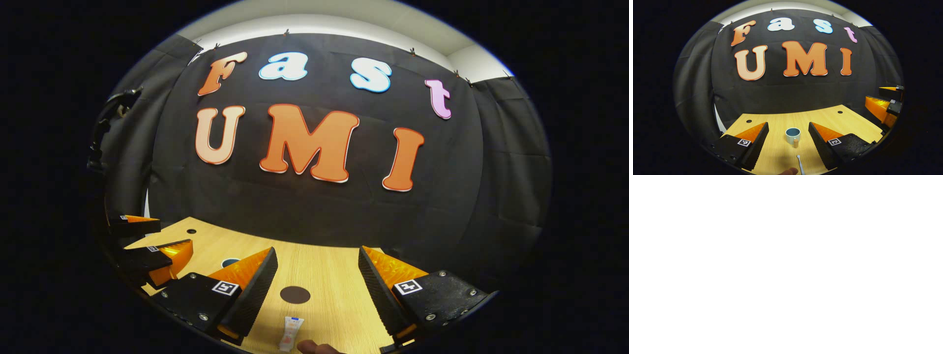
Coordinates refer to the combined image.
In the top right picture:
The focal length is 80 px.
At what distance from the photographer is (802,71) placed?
65.2 centimetres

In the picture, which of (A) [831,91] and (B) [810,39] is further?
(A) [831,91]

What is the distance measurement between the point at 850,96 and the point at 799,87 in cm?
66.2

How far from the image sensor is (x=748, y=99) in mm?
718

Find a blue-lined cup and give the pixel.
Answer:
(793, 136)

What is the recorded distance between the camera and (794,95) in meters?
0.717

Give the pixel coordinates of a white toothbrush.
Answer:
(800,165)

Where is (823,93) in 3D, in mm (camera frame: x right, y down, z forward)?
(353, 41, 706)

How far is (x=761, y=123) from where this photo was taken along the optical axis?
0.591 m

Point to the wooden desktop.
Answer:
(851, 123)

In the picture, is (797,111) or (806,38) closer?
(806,38)

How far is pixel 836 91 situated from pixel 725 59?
4.199ft

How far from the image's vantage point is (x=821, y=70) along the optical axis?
64.3 cm

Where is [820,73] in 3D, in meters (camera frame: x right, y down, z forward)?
(0.292, -0.167, 0.647)

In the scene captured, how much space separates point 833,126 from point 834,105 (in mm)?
362

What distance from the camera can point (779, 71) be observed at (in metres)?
0.662

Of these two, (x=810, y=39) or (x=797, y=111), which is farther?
(x=797, y=111)

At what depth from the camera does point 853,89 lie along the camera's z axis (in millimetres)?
697

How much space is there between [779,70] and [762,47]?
0.298 meters

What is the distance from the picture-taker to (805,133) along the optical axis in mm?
441
